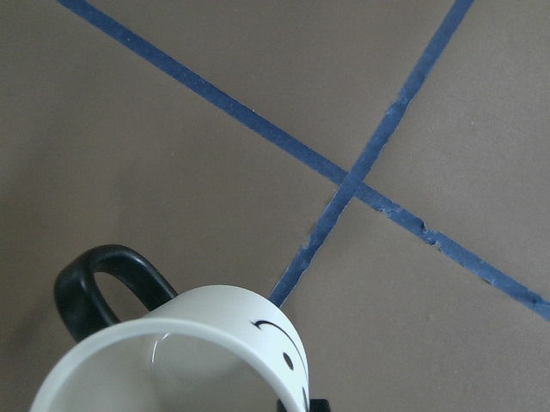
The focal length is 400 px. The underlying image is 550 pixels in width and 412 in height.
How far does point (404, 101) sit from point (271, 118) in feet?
0.267

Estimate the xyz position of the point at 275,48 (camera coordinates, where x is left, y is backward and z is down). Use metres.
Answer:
(0.000, -0.244, -0.098)

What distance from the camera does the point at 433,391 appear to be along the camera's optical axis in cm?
22.8

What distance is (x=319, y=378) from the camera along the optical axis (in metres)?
0.228

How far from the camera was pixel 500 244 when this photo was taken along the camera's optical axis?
23.6 cm

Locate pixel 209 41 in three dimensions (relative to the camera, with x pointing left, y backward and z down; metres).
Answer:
(0.040, -0.244, -0.102)

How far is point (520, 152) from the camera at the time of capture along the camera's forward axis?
24.1cm

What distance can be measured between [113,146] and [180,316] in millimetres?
141

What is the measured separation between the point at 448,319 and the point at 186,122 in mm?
193

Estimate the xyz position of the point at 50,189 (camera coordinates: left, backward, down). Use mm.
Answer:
(132, -234, -11)

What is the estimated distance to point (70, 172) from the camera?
0.771 feet

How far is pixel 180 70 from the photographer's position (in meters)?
0.242

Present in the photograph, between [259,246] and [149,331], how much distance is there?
11.2 cm

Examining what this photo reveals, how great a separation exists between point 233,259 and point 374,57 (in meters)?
0.150

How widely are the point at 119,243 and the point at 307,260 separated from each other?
0.359 ft

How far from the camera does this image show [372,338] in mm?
230

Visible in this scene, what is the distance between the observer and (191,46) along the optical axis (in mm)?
243

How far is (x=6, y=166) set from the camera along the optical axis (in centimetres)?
23.5
